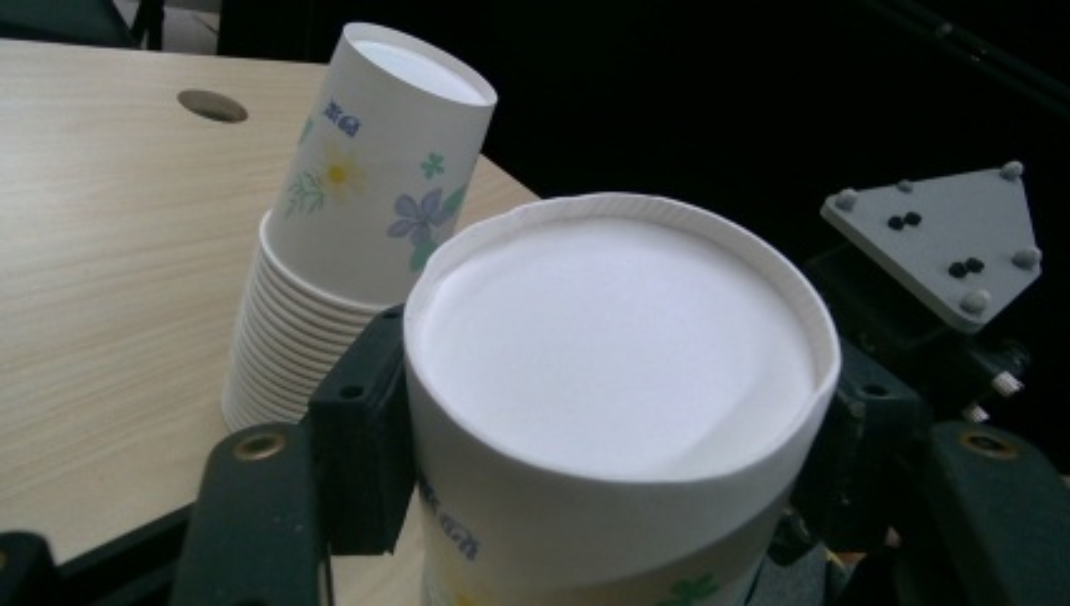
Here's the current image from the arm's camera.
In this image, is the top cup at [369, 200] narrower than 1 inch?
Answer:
Nope.
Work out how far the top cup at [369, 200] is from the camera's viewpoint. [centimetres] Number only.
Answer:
17.7
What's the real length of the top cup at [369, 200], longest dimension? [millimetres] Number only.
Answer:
97
